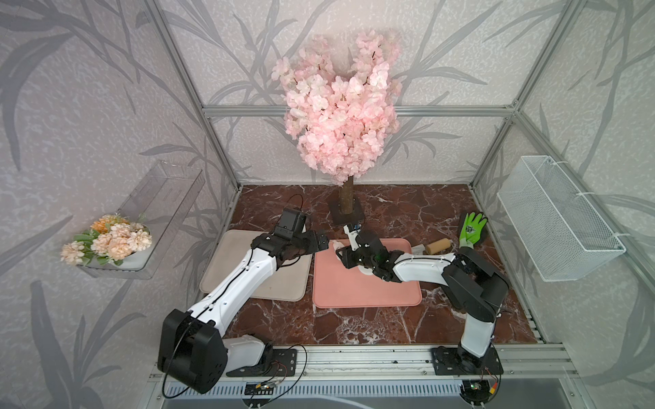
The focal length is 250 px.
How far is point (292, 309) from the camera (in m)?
0.857
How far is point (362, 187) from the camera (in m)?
1.218
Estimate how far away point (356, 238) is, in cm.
75.0
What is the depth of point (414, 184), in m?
1.240
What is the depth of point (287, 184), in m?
1.248
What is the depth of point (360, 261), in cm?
79.6
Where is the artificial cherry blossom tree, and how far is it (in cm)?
(342, 140), 67.9 cm
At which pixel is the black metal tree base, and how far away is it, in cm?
(356, 215), 111.0 cm
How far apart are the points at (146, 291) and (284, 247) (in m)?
0.481
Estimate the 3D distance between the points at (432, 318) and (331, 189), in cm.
69.3
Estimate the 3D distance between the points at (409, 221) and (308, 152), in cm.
58.4
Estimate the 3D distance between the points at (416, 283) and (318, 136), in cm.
61.8
